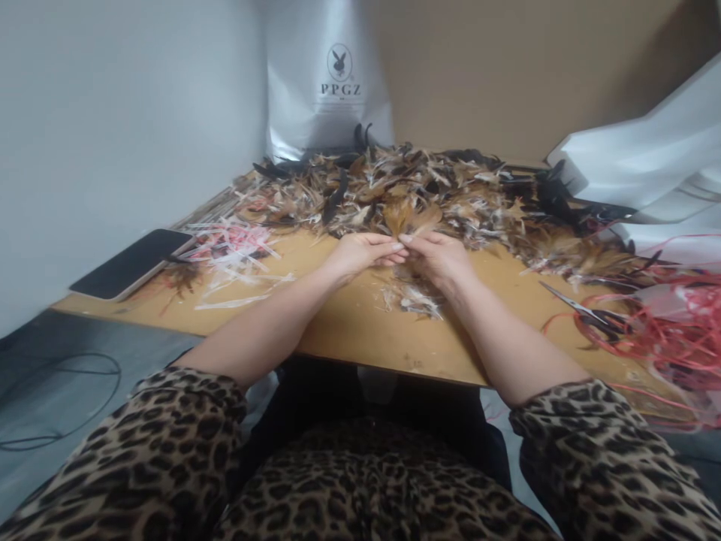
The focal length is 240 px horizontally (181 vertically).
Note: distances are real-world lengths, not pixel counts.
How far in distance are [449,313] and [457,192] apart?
0.270 meters

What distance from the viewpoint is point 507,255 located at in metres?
0.419

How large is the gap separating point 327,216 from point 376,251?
0.530 feet

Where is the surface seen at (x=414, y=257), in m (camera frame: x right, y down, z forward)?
(0.078, -0.025, 0.338)

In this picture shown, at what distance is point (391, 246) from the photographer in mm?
320

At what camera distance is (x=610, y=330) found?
1.081 ft

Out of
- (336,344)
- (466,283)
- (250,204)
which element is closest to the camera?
(466,283)

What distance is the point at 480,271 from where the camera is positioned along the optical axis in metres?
0.415

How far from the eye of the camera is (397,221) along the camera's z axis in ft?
1.015

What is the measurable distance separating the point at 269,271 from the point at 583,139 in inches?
35.14

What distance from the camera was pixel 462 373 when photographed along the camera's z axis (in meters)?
0.289

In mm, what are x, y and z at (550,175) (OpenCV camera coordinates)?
(497, -329, 598)

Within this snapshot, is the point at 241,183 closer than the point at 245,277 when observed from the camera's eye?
No

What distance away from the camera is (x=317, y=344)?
30.9 centimetres

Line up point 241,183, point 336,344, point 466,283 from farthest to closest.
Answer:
point 241,183 → point 336,344 → point 466,283

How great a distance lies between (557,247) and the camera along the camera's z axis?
375mm

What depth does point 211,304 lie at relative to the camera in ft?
1.098

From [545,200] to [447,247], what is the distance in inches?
16.52

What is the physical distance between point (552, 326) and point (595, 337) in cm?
5.1

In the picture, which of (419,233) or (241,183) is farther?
(241,183)

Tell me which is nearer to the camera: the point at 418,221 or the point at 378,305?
the point at 418,221

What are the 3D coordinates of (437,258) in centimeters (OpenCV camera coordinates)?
(9.7, -2.0, 29.4)

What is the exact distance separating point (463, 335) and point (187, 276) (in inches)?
16.24
